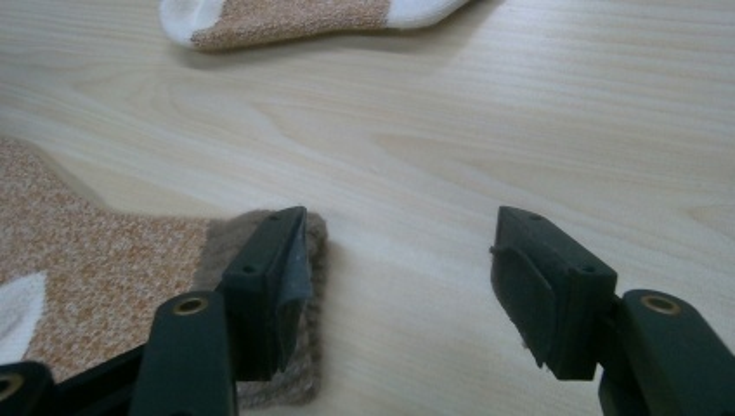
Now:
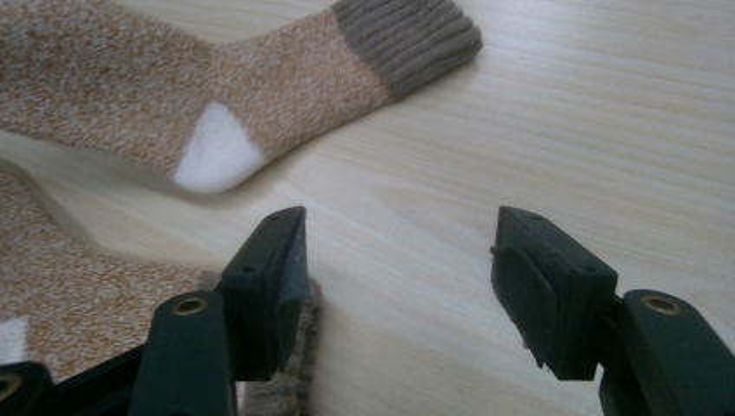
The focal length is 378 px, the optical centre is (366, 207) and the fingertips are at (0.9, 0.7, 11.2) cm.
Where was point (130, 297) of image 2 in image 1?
[143, 247]
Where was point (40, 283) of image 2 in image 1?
[57, 240]
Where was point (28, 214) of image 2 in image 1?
[44, 181]
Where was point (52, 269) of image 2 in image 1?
[68, 228]
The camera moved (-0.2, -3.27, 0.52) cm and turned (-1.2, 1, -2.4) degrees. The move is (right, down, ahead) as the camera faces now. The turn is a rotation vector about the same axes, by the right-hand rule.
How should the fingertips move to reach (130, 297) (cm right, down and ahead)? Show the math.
Match in image 1: (143, 247)
Lens distortion: small
Corrected for the turn = (143, 247) rotated by (1.2, -1, 2.4) degrees = (133, 230)
Shift in y = 230 - 297 = -67 px
Pixels from centre = 230 - 207 = 23 px
Depth = (focal length · move down - pixels from centre · move ahead) / shift = (378 · (-3.27) - 23 · 0.52) / (-67) = (-1236.06 - 11.96) / (-67) = -1248.02 / (-67) = 18.6 cm
Right of the camera = (x - centre x) · depth / focal length = (130 - 366) · 18.6 / 378 = -11.6 cm
Down from the camera = (y - centre y) · depth / focal length = (297 - 207) · 18.6 / 378 = 4.4 cm
From the fingertips = (right, down, depth) - fingertips = (-11.6, 4.4, 18.6) - (0.9, 0.7, 11.2) = (-12.5, 3.7, 7.4) cm
Between the fingers? no
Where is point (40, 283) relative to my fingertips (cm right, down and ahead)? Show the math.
Match in image 1: (57, 240)
Lens distortion: small
Corrected for the turn = (57, 240) rotated by (1.2, -1, 2.4) degrees = (45, 219)
Shift in y = 219 - 283 = -64 px
Pixels from centre = 219 - 207 = 12 px
Depth = (focal length · move down - pixels from centre · move ahead) / shift = (378 · (-3.27) - 12 · 0.52) / (-64) = (-1236.06 - 6.24) / (-64) = -1242.3 / (-64) = 19.4 cm
Right of the camera ≈ -16.9 cm
Down from the camera ≈ 4.0 cm
From the fingertips = (right, down, depth) - fingertips = (-16.9, 4.0, 19.4) - (0.9, 0.7, 11.2) = (-17.8, 3.3, 8.2) cm
Between the fingers? no
